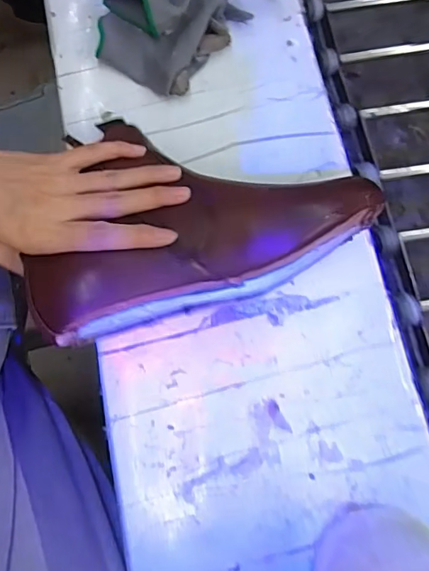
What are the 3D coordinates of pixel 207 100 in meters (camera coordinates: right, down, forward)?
(-0.004, -0.162, 0.404)

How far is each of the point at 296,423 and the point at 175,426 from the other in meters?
0.090

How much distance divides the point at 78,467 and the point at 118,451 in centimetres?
15.4

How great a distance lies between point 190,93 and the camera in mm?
402

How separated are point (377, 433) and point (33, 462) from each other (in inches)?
12.19

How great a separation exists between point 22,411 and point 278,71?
0.415 m

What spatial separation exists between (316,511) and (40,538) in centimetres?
23.3

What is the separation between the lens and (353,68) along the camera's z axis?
24.64 inches

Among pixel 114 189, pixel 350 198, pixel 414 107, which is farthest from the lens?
pixel 414 107

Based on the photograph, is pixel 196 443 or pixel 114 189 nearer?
pixel 114 189

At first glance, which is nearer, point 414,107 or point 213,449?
point 213,449

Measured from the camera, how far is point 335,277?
430 millimetres

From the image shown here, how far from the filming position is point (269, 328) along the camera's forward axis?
1.388 ft

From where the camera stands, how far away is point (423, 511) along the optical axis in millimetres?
443

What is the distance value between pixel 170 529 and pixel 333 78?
0.399 metres

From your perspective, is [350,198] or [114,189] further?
[350,198]

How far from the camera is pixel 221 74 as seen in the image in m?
0.402

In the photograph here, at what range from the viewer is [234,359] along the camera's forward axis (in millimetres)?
420

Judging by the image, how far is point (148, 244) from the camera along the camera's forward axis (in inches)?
12.23

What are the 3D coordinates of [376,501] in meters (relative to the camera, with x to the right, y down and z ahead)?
(0.107, 0.138, 0.441)

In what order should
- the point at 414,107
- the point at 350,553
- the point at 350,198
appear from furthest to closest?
the point at 414,107, the point at 350,553, the point at 350,198

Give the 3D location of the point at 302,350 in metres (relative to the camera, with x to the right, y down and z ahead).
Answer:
(0.063, 0.039, 0.428)

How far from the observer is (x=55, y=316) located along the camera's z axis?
1.004 ft
